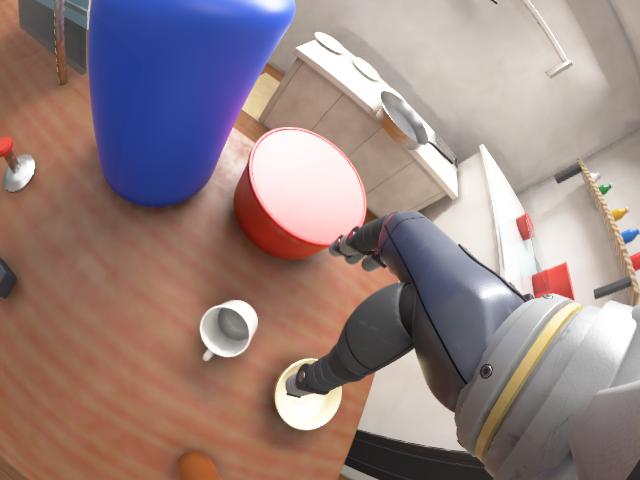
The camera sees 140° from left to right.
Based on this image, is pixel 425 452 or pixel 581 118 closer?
pixel 425 452

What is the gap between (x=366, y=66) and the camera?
1.544 meters

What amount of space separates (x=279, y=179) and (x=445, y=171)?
1.498m

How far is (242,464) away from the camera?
1.112 ft

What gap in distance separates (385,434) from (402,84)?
7.733 feet

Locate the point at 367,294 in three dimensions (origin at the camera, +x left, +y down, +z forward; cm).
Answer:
(-11.9, 13.7, 64.1)

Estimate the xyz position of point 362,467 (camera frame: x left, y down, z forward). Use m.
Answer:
(-0.153, 0.821, 0.685)

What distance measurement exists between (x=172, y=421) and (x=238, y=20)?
54.7cm

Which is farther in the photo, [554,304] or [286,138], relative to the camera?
[286,138]

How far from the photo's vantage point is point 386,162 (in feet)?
5.269

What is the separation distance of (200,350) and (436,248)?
0.429 m

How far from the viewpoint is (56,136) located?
0.321 m

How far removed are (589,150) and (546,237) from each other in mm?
1010

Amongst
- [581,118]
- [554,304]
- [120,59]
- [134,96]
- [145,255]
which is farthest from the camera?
[581,118]

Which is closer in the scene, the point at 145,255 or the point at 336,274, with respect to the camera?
the point at 145,255

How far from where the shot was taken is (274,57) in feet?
6.377

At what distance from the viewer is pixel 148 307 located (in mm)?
365

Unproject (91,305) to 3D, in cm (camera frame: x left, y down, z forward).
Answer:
(37.6, 10.8, 30.6)

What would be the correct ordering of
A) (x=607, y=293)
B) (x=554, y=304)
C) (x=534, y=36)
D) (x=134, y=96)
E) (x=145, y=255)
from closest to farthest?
(x=554, y=304), (x=134, y=96), (x=145, y=255), (x=607, y=293), (x=534, y=36)

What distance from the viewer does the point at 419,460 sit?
1.840 ft

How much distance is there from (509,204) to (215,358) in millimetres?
1862

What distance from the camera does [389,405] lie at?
1059 mm

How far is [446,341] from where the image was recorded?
0.068 meters
